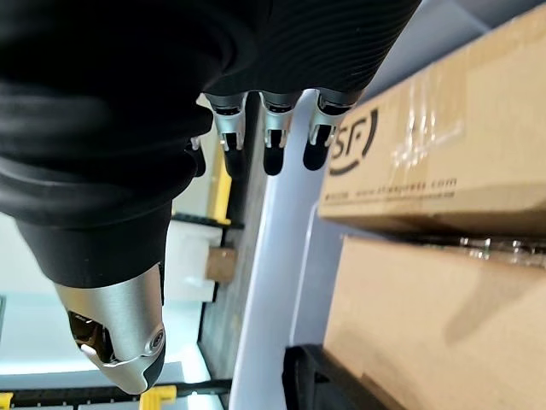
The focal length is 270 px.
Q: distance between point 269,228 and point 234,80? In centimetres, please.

Approximately 31.7 cm.

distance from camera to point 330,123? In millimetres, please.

It's 140 mm away.

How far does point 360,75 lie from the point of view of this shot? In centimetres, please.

8.8 cm.

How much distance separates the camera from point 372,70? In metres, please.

I'd estimate 0.087 m.

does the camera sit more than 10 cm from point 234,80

Nope

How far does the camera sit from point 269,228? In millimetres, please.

Maybe 396 mm.

